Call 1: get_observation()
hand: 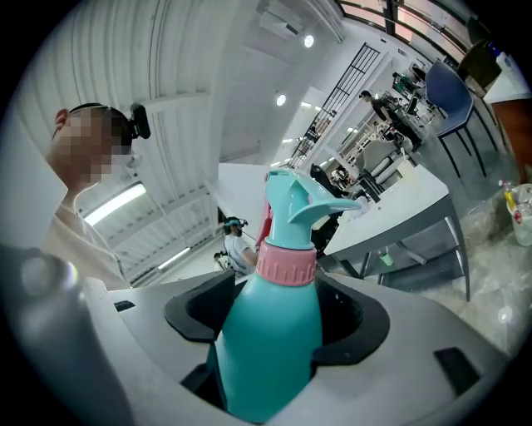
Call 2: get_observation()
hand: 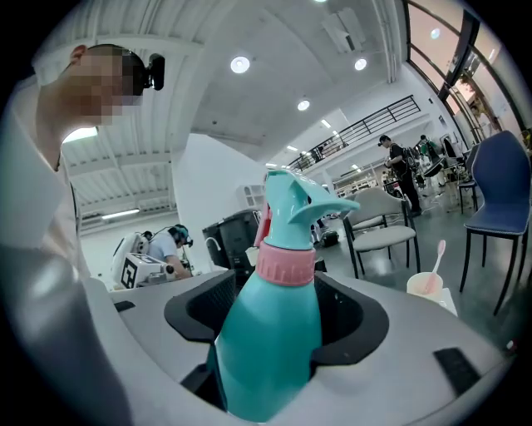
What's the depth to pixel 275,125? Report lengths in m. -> 5.64 meters
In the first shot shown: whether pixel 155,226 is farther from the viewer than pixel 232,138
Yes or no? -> No
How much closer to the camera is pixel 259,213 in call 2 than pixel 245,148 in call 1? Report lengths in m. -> 4.62 meters
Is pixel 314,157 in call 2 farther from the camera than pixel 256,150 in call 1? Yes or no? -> No
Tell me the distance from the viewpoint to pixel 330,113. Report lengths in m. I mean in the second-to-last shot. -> 4.62 meters
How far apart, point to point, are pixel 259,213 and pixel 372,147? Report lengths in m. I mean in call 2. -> 5.30 meters
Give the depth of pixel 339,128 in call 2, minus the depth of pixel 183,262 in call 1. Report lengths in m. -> 1.69 meters
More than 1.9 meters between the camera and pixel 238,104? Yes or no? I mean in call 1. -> Yes
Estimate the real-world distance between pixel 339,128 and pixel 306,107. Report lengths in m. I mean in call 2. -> 2.50 meters
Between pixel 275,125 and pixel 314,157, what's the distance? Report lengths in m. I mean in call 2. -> 2.55 meters
